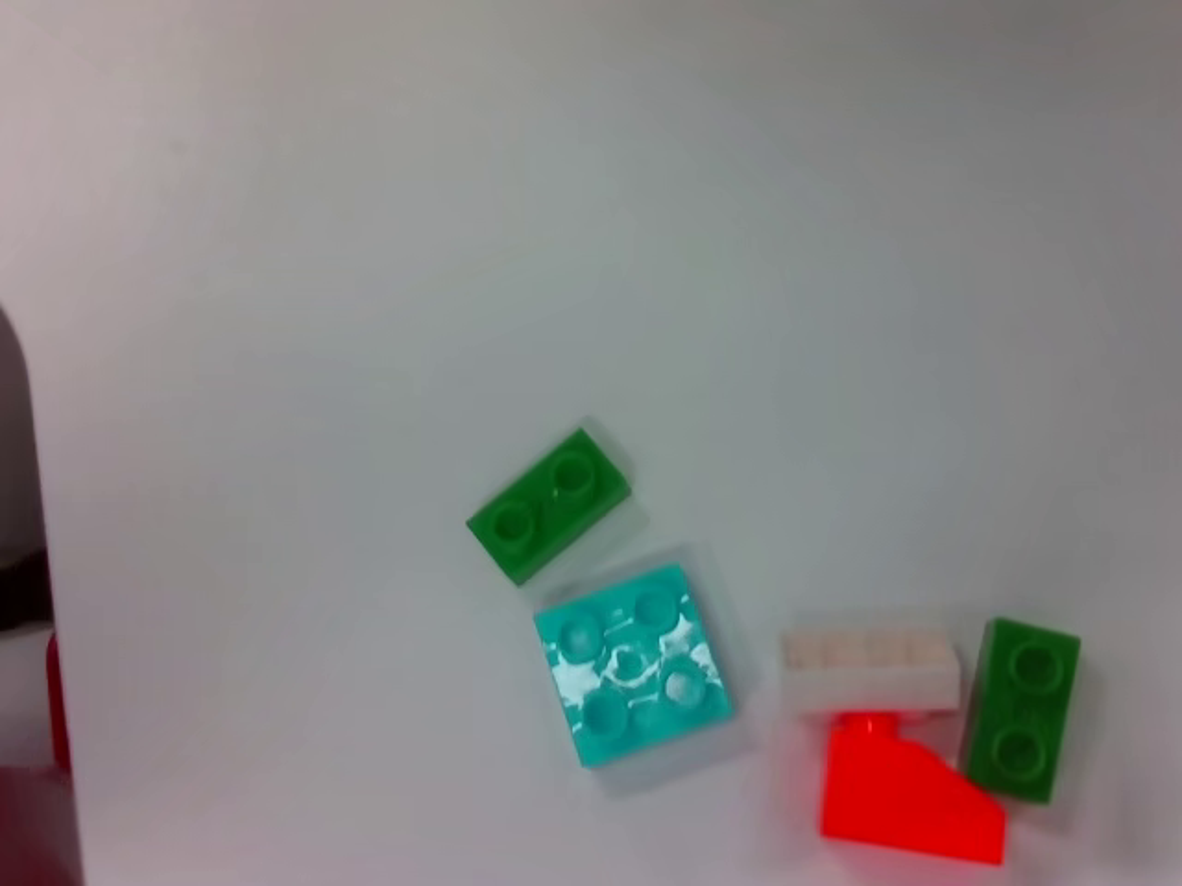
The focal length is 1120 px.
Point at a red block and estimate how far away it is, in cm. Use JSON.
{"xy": [909, 800], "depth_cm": 20.2}
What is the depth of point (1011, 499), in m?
0.225
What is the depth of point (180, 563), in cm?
24.3
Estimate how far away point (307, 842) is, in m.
0.225
